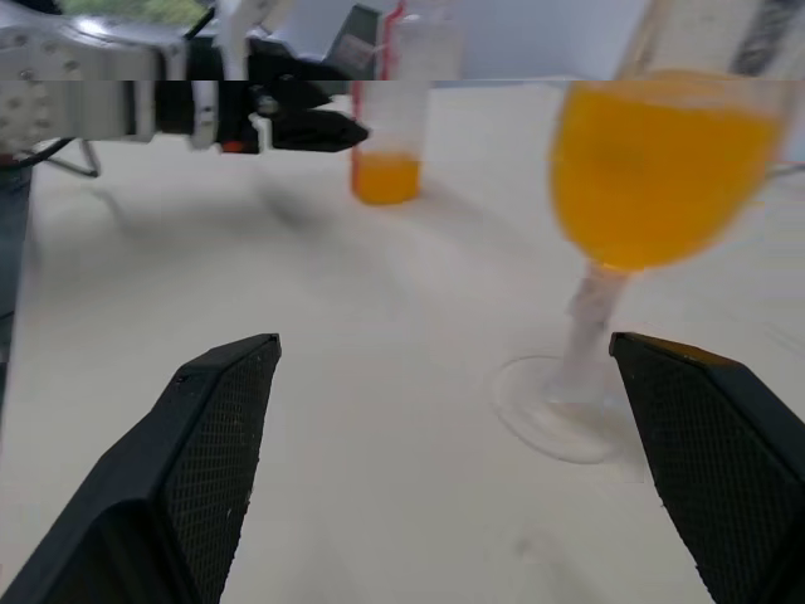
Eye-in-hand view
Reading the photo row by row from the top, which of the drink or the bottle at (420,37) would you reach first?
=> The bottle.
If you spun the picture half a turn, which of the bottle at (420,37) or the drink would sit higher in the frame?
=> The drink.
